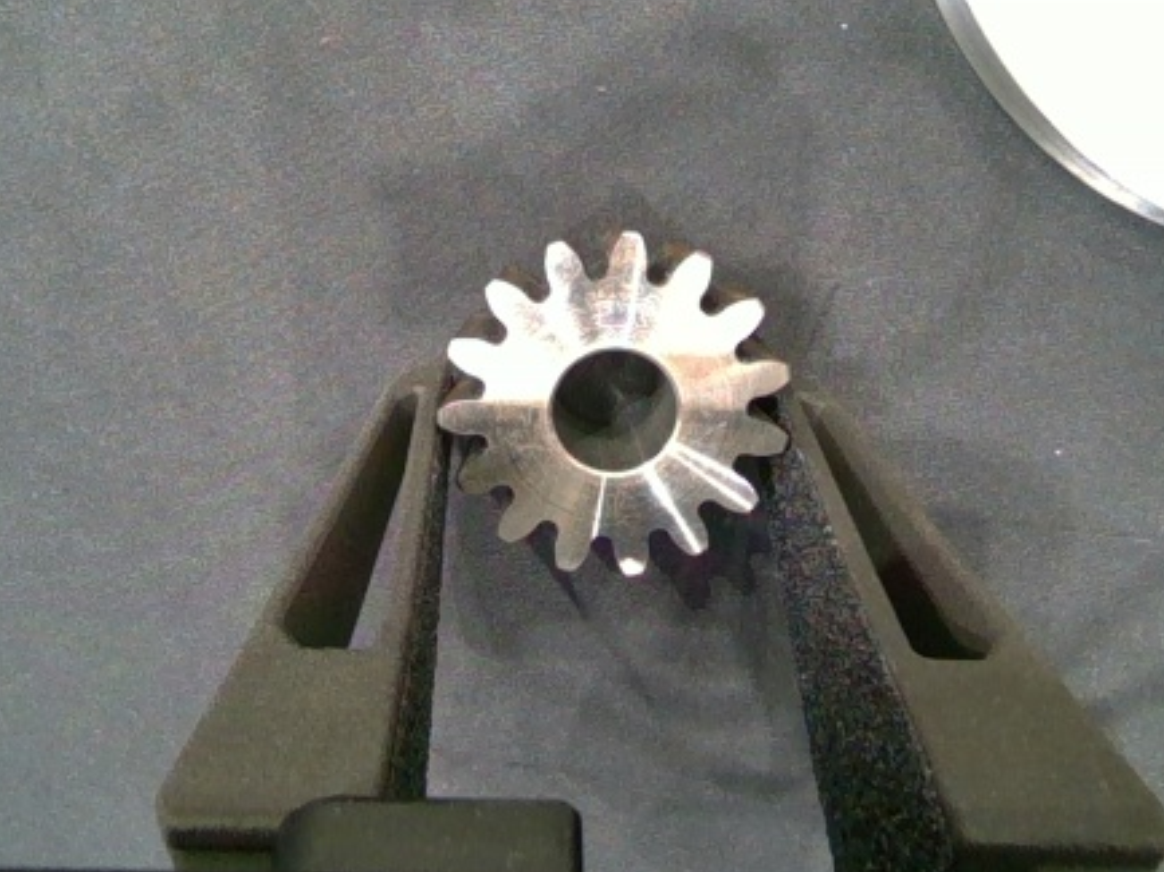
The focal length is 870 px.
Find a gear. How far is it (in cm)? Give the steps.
Pixel: (615, 422)
Edges: (559, 243), (659, 529)
Span in pixels = √((659 − 559)² + (529 − 243)²) = 303 px
Real span ≈ 3.7 cm
Depth = focal length × real span / span in pixels = 870 × 3.7 / 303 = 10.6 cm
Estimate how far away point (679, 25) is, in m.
0.12
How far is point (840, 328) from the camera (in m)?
0.12
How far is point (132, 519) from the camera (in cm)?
13.5
